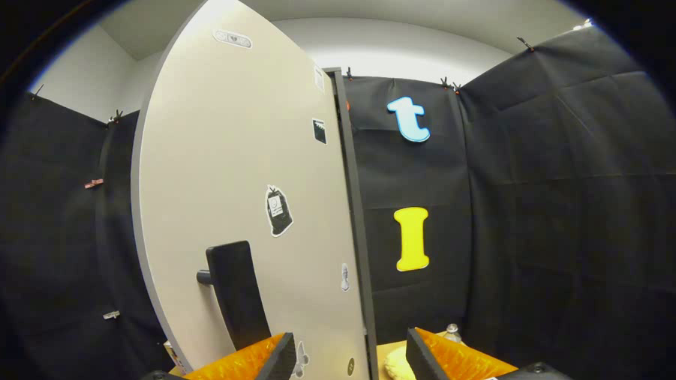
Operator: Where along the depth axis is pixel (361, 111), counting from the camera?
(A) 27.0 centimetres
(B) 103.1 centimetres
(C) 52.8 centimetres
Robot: B
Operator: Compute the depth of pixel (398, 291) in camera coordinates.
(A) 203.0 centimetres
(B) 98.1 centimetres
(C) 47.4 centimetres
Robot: B
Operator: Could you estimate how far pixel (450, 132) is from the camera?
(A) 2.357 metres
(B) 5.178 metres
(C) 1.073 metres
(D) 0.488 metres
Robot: C
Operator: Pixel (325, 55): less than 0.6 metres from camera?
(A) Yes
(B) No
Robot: B
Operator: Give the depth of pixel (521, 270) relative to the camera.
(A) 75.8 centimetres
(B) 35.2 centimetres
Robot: A
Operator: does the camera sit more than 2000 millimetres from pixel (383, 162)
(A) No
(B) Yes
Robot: A
